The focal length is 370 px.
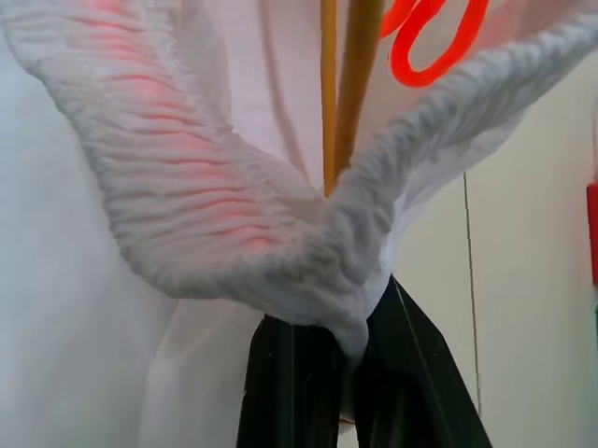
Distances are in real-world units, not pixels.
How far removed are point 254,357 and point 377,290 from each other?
0.03 metres

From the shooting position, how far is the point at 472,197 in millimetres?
239

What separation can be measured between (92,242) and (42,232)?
13 mm

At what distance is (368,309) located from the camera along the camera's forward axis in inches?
2.55

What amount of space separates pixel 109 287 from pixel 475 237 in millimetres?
218

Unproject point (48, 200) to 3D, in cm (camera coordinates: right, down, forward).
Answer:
(-6.8, -0.7, 10.1)

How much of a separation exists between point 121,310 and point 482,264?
0.735 ft

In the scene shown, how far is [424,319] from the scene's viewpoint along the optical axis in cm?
6.5

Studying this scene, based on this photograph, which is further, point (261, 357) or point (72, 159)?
point (72, 159)

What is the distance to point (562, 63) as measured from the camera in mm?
65

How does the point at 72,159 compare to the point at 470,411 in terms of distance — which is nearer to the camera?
the point at 470,411

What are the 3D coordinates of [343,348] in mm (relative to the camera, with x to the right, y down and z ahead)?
(8, 22, 64)

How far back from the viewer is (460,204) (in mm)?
232

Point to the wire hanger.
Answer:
[348,89]

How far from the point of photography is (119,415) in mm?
121

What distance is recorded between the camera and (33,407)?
108 millimetres

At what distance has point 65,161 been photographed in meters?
0.10
